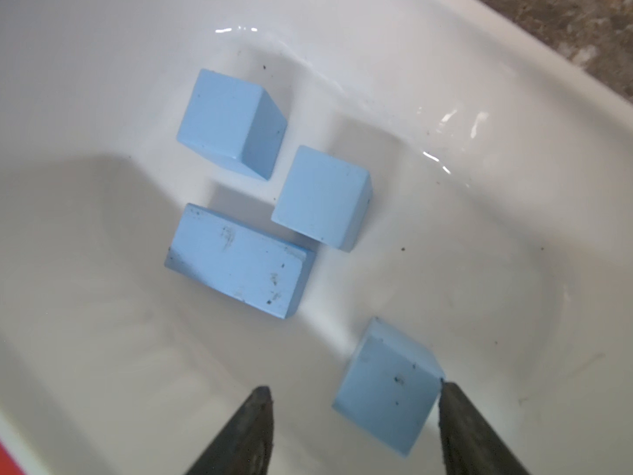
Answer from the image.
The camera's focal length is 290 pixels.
What is the direct line distance between the surface at column 219, row 214 and the surface at column 211, row 142?
A: 2.0 inches B: 1.2 inches
Answer:
B
Can you tell how far the surface at column 312, row 188 is from the camera?
A: 4.6 inches B: 3.0 inches
Answer:
A
Give me the range from the camera to the surface at column 264, row 30.
A: 13.3 inches B: 6.2 inches
Answer:
B
Distance of the surface at column 554, row 166 from the lens?
A: 1.8 inches B: 3.2 inches
Answer:
B
